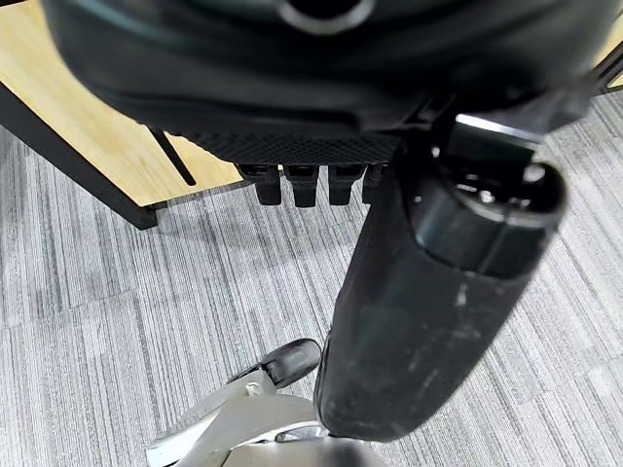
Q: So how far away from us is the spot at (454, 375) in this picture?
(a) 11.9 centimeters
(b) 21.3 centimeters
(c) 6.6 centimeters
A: c
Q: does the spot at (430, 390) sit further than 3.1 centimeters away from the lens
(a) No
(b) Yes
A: b
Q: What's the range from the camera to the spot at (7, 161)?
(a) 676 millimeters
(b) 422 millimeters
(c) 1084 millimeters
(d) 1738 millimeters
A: a
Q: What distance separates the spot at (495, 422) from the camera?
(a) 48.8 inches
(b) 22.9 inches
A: b
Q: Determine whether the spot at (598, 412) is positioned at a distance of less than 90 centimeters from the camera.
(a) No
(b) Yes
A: b
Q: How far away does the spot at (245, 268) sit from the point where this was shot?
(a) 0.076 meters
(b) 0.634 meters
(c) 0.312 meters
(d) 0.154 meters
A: b
